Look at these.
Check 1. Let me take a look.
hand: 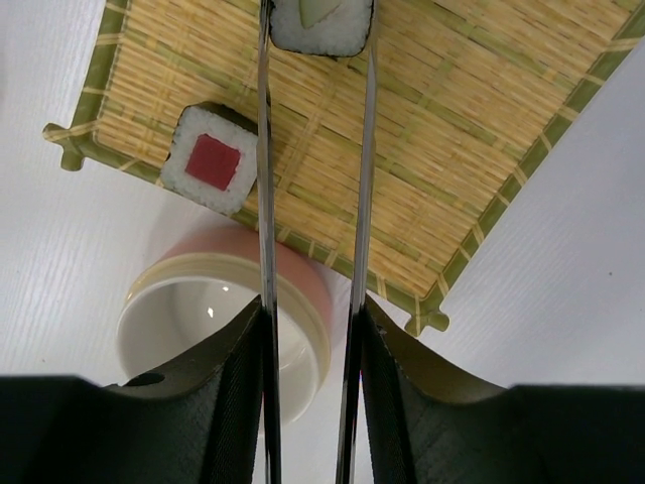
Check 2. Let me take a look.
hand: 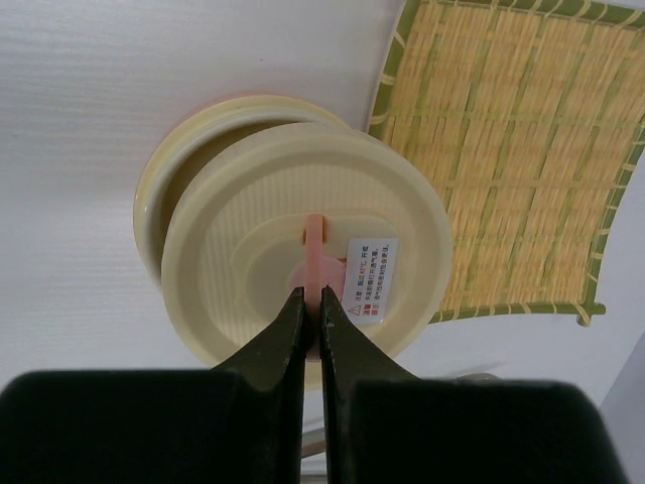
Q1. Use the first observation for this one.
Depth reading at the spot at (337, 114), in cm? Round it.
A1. Its depth is about 19 cm.

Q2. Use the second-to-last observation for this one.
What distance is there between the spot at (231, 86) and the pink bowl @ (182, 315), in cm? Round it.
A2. It comes to 14 cm.

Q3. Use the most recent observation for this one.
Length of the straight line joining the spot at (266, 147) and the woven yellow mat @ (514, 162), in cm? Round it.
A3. It comes to 19 cm.

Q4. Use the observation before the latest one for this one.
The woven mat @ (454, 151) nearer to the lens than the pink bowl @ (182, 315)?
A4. Yes.

